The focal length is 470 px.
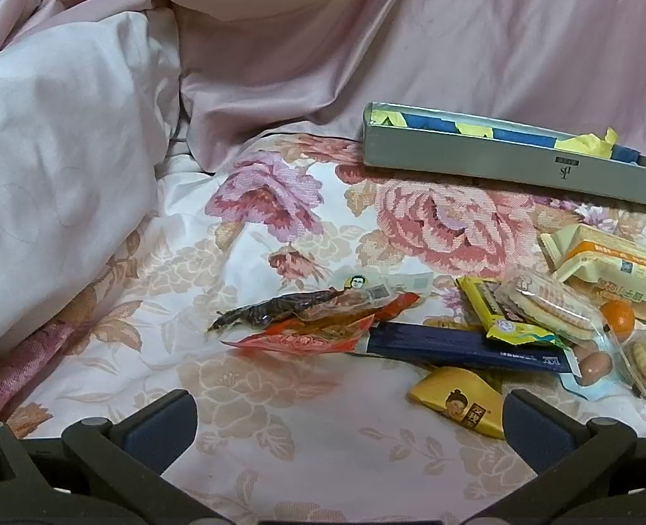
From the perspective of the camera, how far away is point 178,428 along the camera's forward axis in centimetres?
11.9

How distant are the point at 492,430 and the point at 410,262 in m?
0.182

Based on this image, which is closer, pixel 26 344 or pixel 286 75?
pixel 26 344

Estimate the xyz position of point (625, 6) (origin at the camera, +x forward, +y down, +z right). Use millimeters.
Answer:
(553, -412, 467)

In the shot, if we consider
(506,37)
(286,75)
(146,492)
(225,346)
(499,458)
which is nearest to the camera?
(146,492)

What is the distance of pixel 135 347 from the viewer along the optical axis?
273mm

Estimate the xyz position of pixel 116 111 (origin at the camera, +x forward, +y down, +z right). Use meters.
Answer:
(0.309, -0.109, -0.151)

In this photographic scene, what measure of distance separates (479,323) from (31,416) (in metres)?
0.299

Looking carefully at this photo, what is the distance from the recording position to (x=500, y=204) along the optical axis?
0.406 meters

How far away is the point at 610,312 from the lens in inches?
12.40

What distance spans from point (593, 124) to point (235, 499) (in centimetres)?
75.5

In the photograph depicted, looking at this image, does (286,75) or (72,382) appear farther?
(286,75)

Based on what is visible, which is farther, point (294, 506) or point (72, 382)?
point (72, 382)

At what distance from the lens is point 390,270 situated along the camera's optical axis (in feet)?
1.267

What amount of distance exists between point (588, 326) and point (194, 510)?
11.39 inches

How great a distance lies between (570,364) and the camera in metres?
0.265

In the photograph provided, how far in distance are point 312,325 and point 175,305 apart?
10.7cm

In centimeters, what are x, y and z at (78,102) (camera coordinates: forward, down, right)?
(27.3, -10.7, -16.3)

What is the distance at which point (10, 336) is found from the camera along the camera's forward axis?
213 mm

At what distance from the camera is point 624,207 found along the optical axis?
402 millimetres

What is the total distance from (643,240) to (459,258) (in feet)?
0.656

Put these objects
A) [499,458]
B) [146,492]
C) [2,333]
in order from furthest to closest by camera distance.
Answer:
[499,458] > [2,333] > [146,492]

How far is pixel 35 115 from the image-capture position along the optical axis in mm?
235
